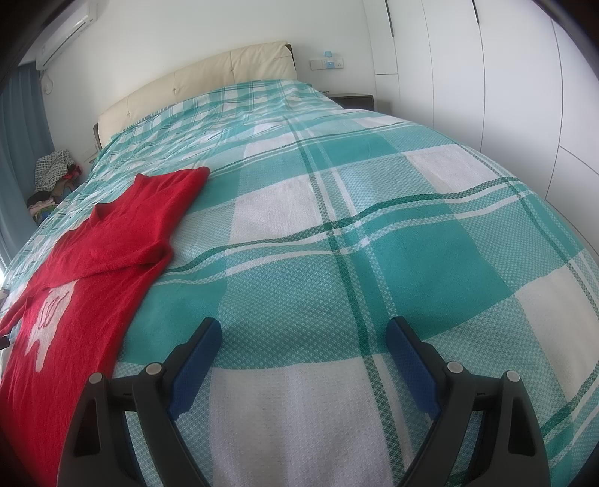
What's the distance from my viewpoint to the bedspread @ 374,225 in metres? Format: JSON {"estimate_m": 0.149}
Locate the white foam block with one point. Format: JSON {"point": null}
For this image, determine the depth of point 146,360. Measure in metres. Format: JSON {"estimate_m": 0.101}
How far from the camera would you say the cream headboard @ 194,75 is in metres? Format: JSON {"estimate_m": 1.063}
